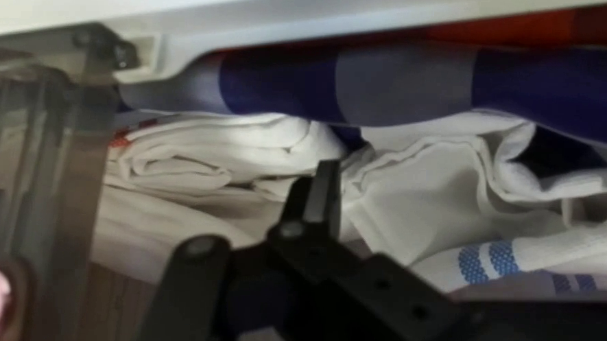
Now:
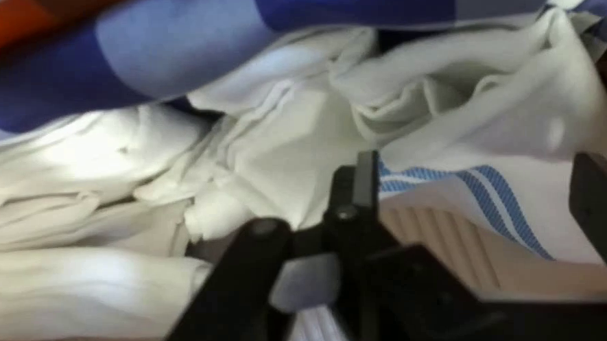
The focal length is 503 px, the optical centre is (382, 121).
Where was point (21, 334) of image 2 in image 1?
[122, 267]
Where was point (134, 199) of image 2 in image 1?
[251, 187]
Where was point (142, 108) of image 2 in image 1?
[313, 123]
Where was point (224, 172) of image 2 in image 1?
[357, 194]
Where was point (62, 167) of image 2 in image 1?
[232, 146]
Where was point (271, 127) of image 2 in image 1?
[404, 171]
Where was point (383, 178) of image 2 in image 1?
[494, 250]
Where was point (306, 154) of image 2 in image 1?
[422, 203]
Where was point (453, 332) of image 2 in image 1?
on the gripper
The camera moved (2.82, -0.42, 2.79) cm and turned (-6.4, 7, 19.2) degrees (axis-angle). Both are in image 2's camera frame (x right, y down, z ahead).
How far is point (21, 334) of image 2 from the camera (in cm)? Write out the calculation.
Same point in image 1: (122, 267)
Lens distortion: small
Corrected for the turn = (122, 267) rotated by (6.4, -7, -19.2) degrees = (108, 305)
Parallax in x = 108 − 21 = 87 px
Pixels from centre = 108 − 382 = -274 px
Depth = (focal length × move right − pixels from centre × move ahead) ÷ parallax = (503 × 2.82 − (-274) × 2.79) ÷ 87 = (1418.46 − (-764.46)) ÷ 87 = 2182.92 ÷ 87 = 25.1 cm
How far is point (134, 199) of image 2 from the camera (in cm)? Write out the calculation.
Same point in image 1: (251, 187)
Lens distortion: small
Corrected for the turn = (251, 187) rotated by (6.4, -7, -19.2) degrees = (207, 183)
Parallax in x = 207 − 134 = 73 px
Pixels from centre = 207 − 382 = -175 px
Depth = (focal length × move right − pixels from centre × move ahead) ÷ parallax = (503 × 2.82 − (-175) × 2.79) ÷ 73 = (1418.46 − (-488.25)) ÷ 73 = 1906.71 ÷ 73 = 26.1 cm
